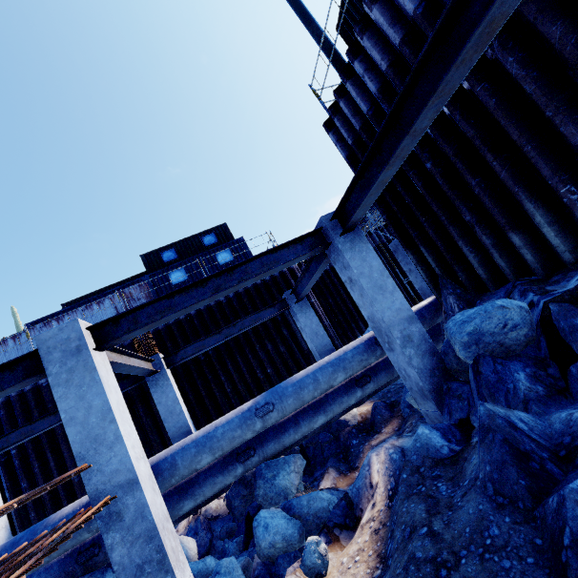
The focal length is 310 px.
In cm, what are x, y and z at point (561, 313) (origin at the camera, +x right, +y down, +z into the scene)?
(310, 28, 346)

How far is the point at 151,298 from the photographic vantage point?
16.8 m

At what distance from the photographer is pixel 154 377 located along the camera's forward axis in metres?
9.13

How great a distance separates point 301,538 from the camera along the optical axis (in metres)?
5.05

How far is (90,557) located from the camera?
5.82 metres

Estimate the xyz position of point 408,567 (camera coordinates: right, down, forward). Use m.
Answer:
(1.06, 2.46, 2.72)

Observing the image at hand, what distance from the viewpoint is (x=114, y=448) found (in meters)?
4.22

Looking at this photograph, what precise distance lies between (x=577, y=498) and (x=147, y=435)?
46.3ft

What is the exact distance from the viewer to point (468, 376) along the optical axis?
5.02 m

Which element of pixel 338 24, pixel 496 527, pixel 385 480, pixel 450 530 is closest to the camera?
pixel 496 527

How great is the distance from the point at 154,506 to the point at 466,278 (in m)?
6.90

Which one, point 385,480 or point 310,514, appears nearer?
point 385,480

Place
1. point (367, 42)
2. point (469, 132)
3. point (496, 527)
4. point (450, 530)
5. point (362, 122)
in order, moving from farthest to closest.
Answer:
point (362, 122)
point (367, 42)
point (469, 132)
point (450, 530)
point (496, 527)

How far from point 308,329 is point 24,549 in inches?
312

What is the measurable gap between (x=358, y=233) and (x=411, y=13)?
3745 millimetres

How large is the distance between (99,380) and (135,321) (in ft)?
3.27

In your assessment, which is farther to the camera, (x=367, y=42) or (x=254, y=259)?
(x=367, y=42)

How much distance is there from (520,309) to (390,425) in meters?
4.72

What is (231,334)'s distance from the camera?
10129 mm

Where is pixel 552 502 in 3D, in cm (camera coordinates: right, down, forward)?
(181, 146, 210)

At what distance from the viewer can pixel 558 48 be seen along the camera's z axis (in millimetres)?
3729

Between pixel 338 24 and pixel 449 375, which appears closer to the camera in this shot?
pixel 449 375

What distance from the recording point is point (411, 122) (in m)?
3.50
